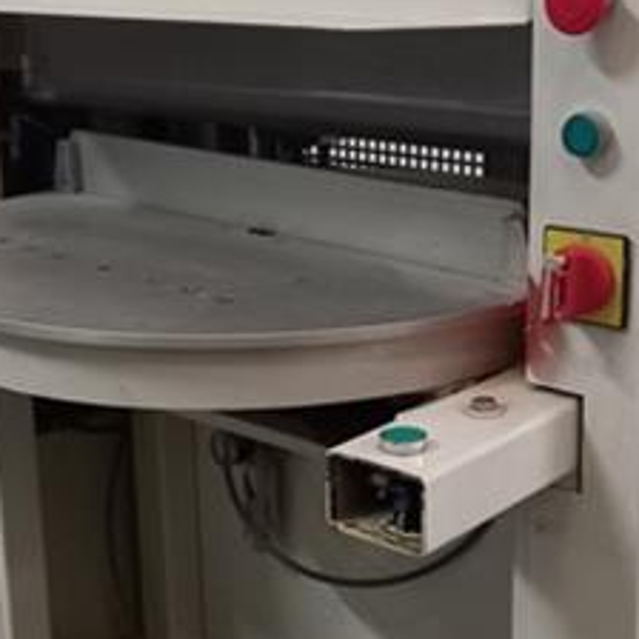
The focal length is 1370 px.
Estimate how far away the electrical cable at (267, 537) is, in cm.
138.5
